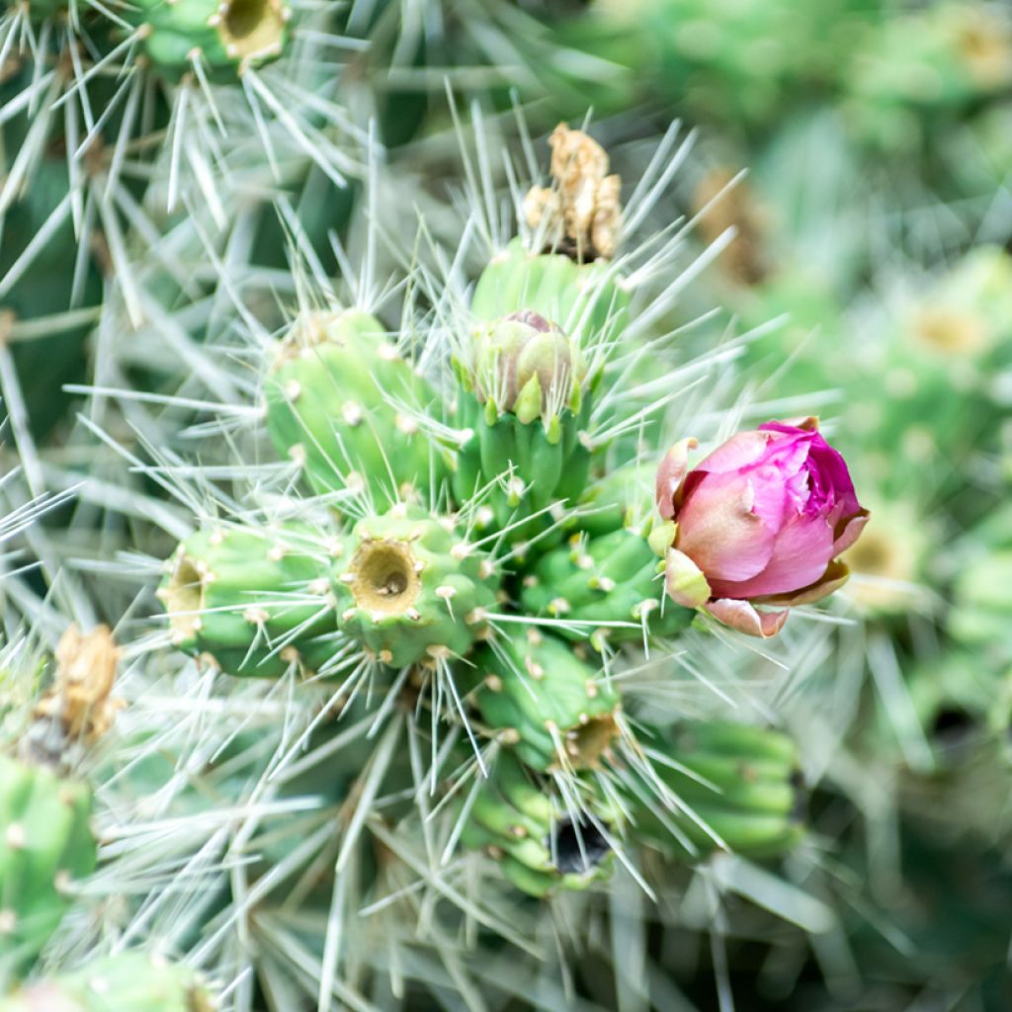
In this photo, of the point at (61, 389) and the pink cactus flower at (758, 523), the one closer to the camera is the pink cactus flower at (758, 523).
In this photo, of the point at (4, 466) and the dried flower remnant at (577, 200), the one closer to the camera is the dried flower remnant at (577, 200).
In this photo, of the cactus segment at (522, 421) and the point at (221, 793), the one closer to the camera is the cactus segment at (522, 421).
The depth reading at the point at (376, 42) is 40.5 centimetres.
